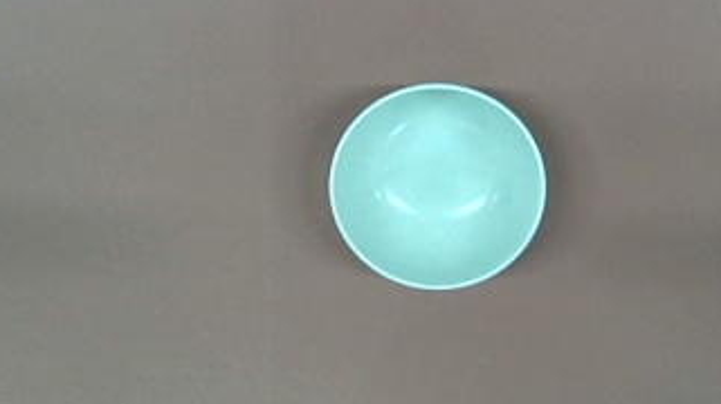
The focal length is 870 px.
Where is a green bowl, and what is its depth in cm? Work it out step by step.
Position in the image: (439, 178)
Endpoints: (331, 186), (544, 186)
Span in pixels = 544 − 331 = 213 px
Real span ≈ 13.8 cm
Depth = focal length × real span ÷ span in pixels = 870 × 13.8 ÷ 213 = 56.4 cm
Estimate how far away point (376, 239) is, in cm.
57.4
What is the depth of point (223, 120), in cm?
58.8
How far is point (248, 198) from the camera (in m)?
0.601
